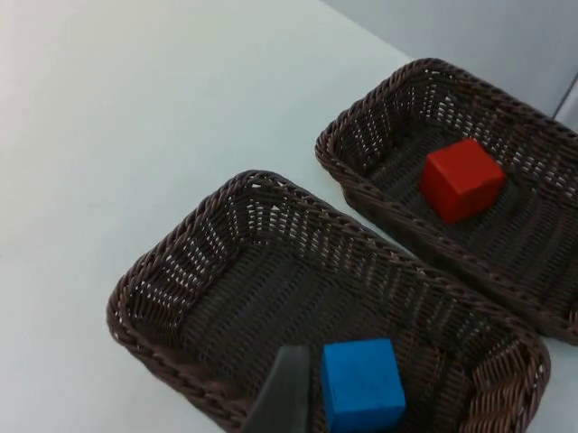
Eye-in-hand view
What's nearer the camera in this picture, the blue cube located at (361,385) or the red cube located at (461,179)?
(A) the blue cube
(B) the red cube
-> (A) the blue cube
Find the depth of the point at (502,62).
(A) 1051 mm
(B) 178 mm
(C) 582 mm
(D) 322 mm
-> (C) 582 mm
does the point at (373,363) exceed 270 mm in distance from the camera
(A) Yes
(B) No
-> (A) Yes
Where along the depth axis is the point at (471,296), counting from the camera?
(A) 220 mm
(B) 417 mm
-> (B) 417 mm
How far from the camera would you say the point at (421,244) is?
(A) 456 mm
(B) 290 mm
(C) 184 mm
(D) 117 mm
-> (A) 456 mm
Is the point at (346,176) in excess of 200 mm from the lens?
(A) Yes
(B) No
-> (A) Yes
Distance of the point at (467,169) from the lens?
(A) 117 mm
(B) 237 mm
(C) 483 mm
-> (C) 483 mm
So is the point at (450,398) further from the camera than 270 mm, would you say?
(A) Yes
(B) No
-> (A) Yes
